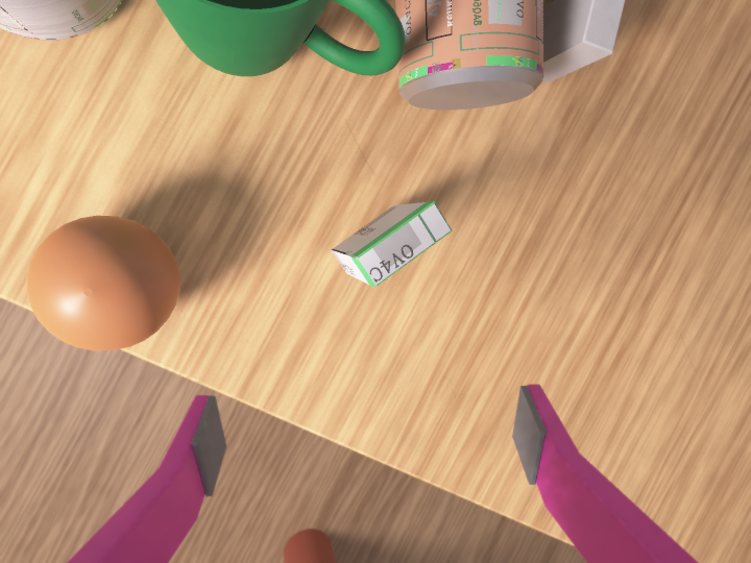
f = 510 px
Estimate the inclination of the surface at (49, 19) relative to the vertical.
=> ~0°
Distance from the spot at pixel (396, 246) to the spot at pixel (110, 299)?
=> ~11.2 centimeters
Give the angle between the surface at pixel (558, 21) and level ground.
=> ~90°
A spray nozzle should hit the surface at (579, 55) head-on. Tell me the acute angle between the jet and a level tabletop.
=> ~0°
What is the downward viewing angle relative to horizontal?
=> ~74°
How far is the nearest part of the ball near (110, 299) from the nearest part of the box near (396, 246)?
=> ~7.2 centimeters
